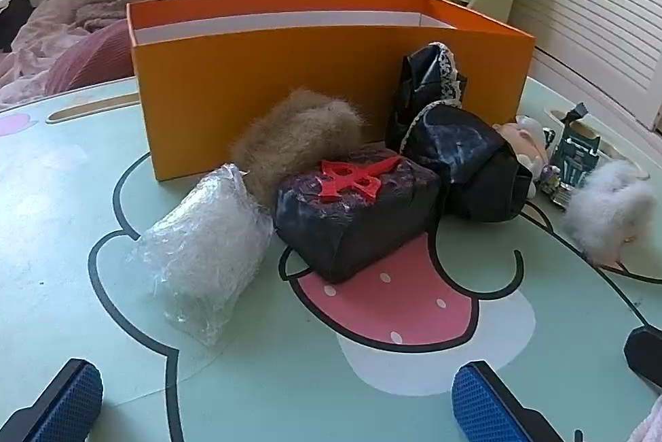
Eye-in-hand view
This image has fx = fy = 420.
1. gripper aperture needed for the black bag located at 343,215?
around 4.1 centimeters
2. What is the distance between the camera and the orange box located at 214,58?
around 17.0 centimeters
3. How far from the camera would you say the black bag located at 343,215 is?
around 14.0 centimeters
